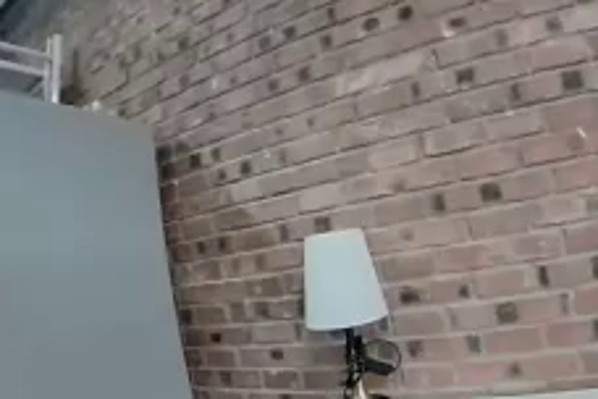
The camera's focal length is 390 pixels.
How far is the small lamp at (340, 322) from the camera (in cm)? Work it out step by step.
Actual size: about 13.3 cm
Endpoints: (305, 322), (376, 322)
Size in pixels = 376 - 305 = 71 px
Distance from the camera = focal length * actual size / size in pixels = 390 * 13.3 / 71 = 73.1 cm
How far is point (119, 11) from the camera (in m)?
1.165
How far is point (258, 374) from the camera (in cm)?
94.8
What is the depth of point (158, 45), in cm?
107.8
